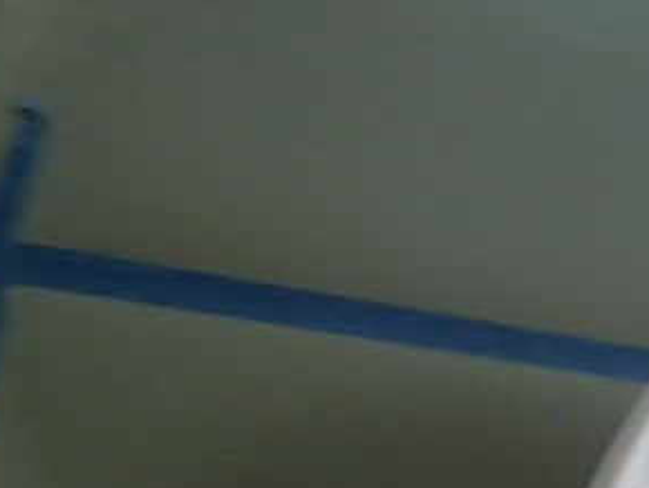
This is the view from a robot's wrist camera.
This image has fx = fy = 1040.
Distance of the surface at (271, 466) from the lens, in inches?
10.3
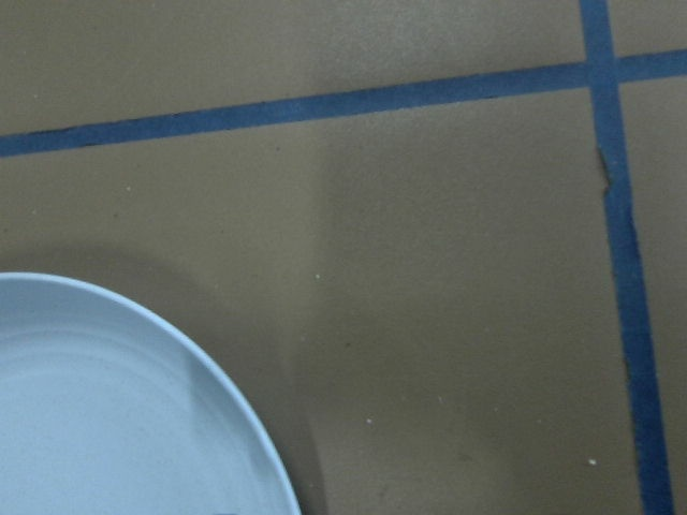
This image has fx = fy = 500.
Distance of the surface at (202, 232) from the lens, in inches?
8.0
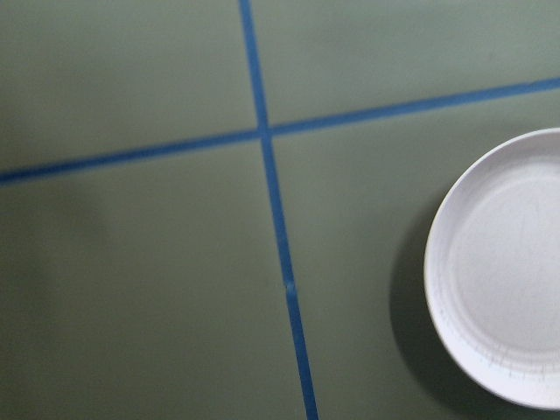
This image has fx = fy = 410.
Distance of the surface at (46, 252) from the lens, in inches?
13.9
